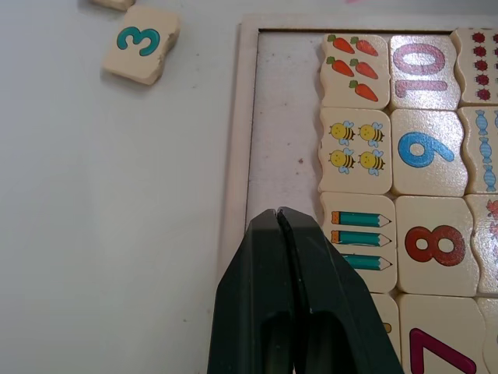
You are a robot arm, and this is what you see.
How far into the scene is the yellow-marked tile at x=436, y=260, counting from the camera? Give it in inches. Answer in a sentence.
The z-distance from the camera to the yellow-marked tile at x=436, y=260 is 4.3 in.
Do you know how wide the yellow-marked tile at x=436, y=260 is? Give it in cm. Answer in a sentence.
To grasp the yellow-marked tile at x=436, y=260, the gripper must open about 2.6 cm.
